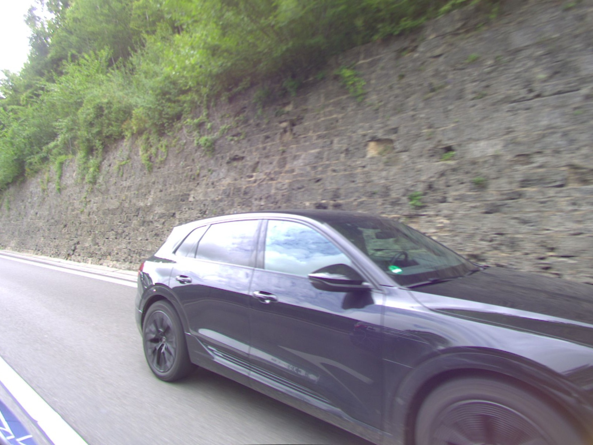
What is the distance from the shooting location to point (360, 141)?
6966 millimetres

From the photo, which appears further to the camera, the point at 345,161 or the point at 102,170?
the point at 102,170

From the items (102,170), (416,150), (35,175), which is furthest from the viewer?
(35,175)

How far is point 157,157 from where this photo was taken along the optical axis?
40.4 ft

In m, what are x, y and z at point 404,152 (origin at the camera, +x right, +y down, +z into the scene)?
(1.84, -1.16, 6.35)

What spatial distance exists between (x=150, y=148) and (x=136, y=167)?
2.73ft

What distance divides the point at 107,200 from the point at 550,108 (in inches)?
561

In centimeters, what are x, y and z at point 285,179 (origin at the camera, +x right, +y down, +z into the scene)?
(-25, -93, 812)

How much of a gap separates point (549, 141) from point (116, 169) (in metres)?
13.9

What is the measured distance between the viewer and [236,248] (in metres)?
4.46

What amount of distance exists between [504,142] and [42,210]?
896 inches

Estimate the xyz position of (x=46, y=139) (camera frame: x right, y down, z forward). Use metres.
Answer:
(-16.50, -5.29, 24.01)

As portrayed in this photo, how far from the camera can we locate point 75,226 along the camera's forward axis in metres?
16.1

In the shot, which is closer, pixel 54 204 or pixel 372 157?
pixel 372 157

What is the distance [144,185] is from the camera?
41.0 feet

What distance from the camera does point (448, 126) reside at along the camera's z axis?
594cm

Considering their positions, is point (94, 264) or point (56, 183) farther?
point (56, 183)

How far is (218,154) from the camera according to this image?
10002 millimetres

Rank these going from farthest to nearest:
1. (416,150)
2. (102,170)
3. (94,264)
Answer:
(102,170)
(94,264)
(416,150)

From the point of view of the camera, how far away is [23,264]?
15.4 m

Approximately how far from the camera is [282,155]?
27.1 feet

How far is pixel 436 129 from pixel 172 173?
318 inches

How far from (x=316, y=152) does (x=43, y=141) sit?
921 inches
